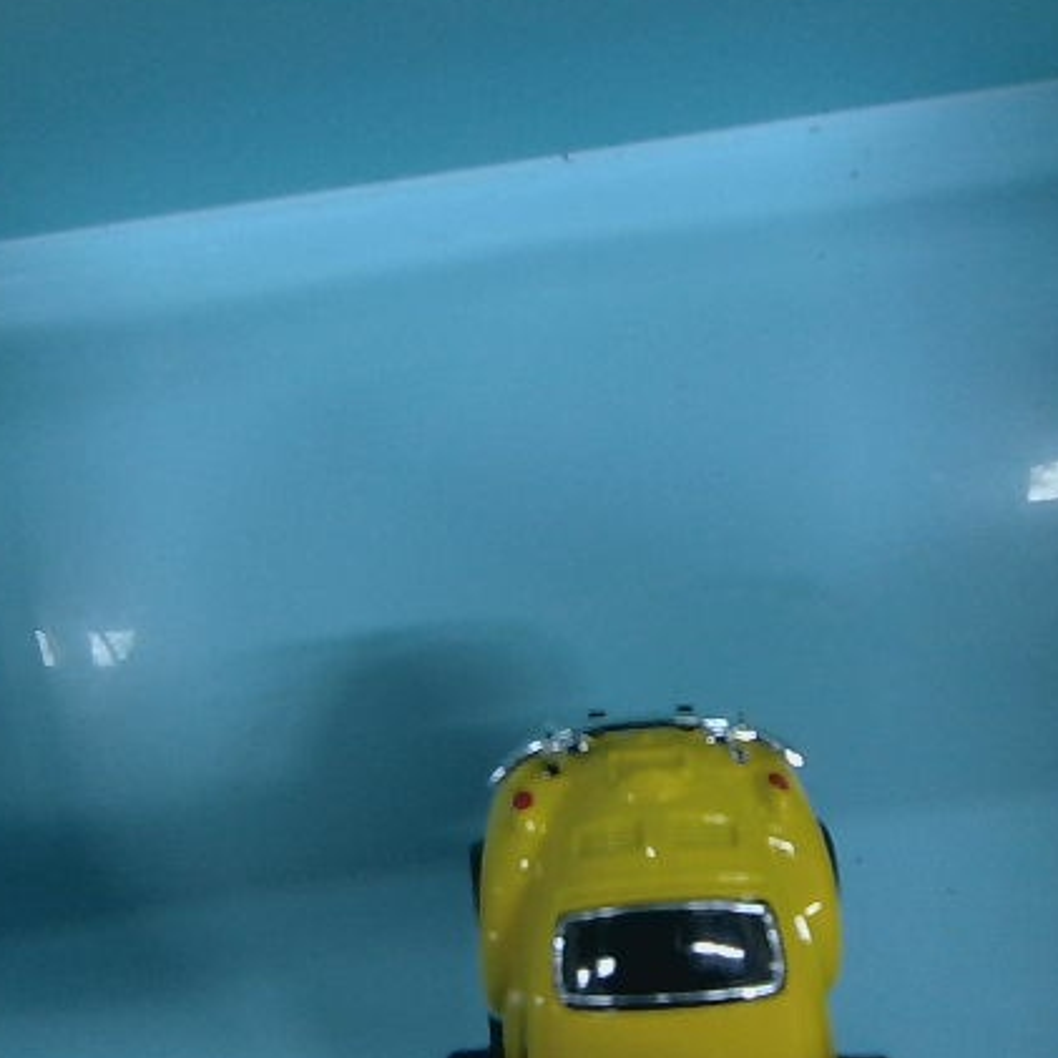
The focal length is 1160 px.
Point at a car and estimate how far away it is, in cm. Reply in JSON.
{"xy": [654, 860], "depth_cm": 12.7}
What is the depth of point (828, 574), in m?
0.208
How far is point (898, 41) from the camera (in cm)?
17.4
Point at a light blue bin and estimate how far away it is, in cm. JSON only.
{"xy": [363, 332], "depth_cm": 20.7}
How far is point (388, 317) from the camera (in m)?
0.206
